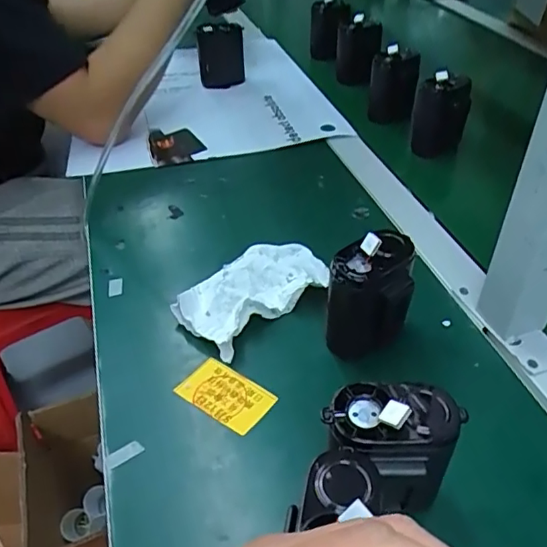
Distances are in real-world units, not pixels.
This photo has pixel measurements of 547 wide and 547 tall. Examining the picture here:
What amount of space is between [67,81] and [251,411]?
0.414m

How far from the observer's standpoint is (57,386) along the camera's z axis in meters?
1.326

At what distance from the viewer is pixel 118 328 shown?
449 millimetres

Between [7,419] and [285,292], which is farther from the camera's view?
[7,419]

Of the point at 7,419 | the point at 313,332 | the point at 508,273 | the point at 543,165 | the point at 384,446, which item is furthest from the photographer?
the point at 7,419

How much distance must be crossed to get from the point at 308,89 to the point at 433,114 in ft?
0.884

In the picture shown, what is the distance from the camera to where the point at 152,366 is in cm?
41.8

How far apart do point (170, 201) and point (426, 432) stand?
0.390m

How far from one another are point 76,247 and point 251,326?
404 mm

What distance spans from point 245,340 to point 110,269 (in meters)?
0.157

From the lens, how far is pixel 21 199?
72.1 cm

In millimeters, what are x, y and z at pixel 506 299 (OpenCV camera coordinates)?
(171, 19, 392)

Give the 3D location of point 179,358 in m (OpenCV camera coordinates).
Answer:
(-0.073, 0.067, 0.417)

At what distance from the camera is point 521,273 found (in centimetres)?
37.2

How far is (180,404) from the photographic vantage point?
0.382 m

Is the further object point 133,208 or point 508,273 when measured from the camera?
point 133,208

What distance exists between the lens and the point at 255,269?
0.457 meters

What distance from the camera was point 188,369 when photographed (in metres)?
0.407

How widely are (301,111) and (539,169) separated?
0.558 meters

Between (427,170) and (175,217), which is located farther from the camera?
(427,170)

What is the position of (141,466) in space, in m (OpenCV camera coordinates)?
(-0.086, 0.126, 0.348)

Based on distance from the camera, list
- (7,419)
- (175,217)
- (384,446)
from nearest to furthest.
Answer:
1. (384,446)
2. (175,217)
3. (7,419)

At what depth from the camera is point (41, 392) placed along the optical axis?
4.323ft
